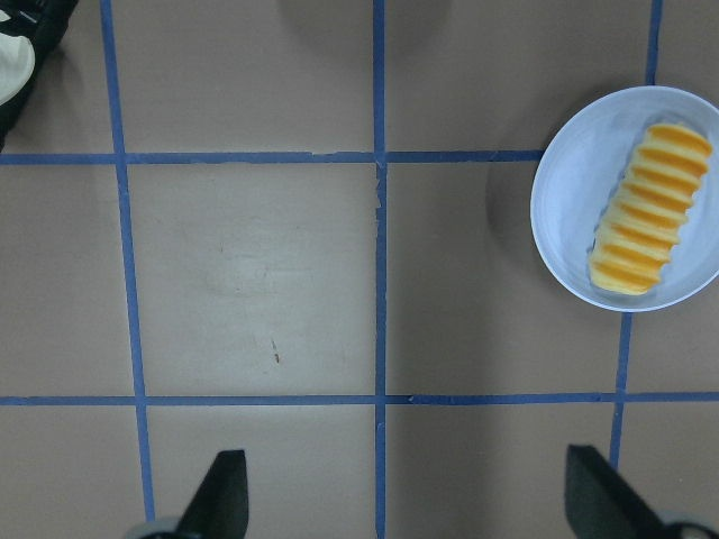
Prompt: Work out how long the bread is. A rough figure will do.
Response: 150 millimetres.

Prompt: Depth to the bread, please. A rough figure will do.
Response: 445 millimetres.

Prompt: What width must the gripper clear to close on the bread? A rough figure will do.
Response: 60 millimetres.

